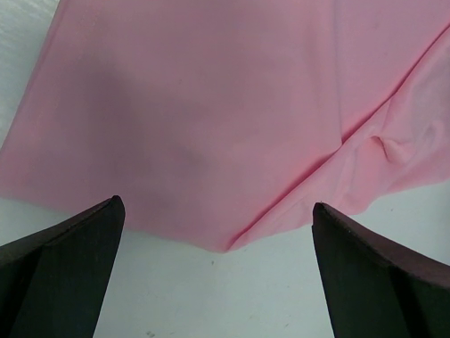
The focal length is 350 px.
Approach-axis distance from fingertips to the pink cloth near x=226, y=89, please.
13 centimetres.
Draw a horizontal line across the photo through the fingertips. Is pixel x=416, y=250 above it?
No.
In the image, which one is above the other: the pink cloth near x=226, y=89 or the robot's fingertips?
The pink cloth near x=226, y=89.
